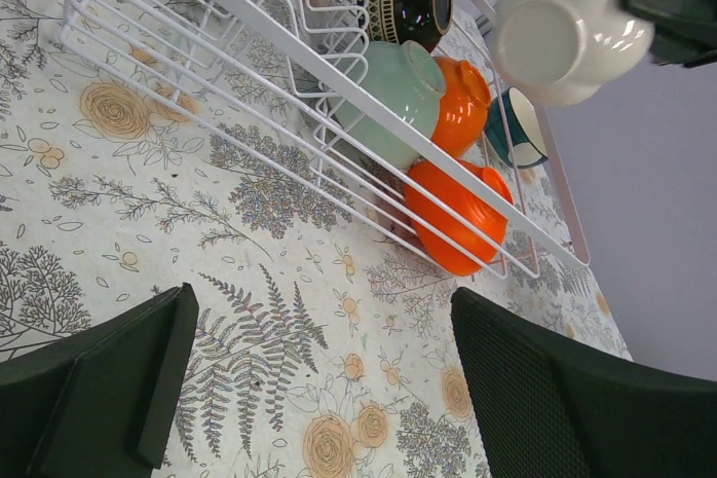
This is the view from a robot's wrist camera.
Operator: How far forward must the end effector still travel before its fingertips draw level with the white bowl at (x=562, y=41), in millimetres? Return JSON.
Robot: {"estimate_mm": 174}
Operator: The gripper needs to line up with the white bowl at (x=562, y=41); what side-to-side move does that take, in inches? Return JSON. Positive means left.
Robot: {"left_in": -5.6}
